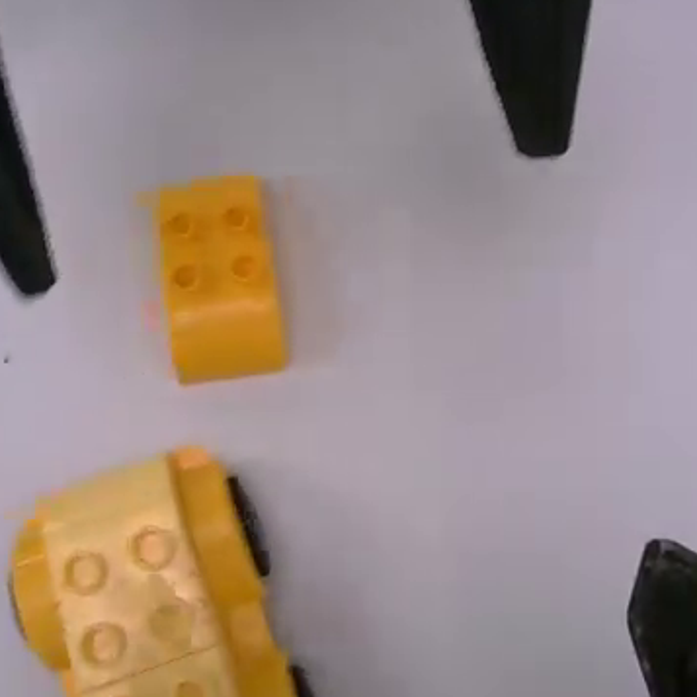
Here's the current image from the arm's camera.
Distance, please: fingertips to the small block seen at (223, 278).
12.5 centimetres

